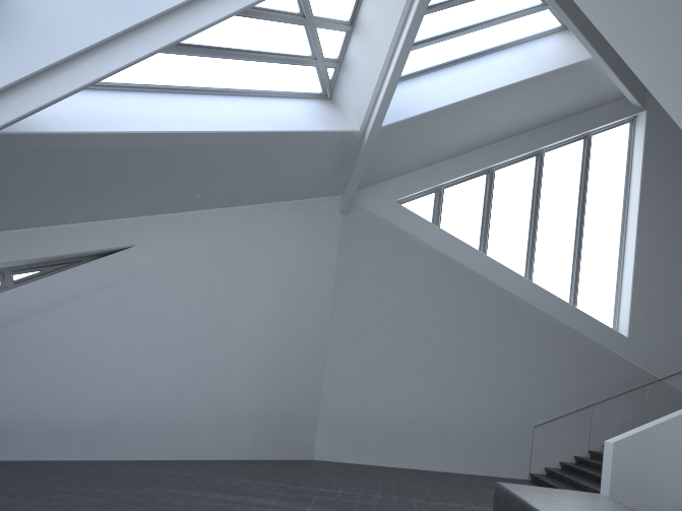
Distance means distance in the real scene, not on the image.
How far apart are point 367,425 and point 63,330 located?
819cm

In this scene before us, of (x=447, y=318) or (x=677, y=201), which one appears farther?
(x=677, y=201)

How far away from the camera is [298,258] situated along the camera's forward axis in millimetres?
19323

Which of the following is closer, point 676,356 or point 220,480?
point 220,480

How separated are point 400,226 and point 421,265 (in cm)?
104

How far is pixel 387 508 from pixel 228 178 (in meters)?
7.07

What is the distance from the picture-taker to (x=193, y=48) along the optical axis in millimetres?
15143

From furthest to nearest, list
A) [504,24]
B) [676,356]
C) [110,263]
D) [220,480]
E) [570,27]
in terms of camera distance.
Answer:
[676,356]
[504,24]
[570,27]
[110,263]
[220,480]

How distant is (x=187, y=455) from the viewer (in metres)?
16.6

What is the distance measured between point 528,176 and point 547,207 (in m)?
0.93

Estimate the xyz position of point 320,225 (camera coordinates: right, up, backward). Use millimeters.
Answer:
(-443, 668, -19984)

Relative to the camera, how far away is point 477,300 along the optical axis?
21245mm

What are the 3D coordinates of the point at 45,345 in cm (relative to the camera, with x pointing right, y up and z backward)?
(-455, -140, -1401)

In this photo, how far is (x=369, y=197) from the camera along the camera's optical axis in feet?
68.6

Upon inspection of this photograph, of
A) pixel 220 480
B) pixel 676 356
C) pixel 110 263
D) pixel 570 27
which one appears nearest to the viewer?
pixel 220 480

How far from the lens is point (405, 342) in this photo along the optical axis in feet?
67.9

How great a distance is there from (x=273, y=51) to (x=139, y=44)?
4782 millimetres

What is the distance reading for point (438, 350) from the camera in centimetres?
2087

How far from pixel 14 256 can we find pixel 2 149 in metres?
2.00

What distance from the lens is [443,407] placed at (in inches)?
816

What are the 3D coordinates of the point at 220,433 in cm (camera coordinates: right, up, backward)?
(-232, -343, -1732)

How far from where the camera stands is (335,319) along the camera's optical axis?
20.4m

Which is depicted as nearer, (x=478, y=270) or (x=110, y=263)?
(x=110, y=263)
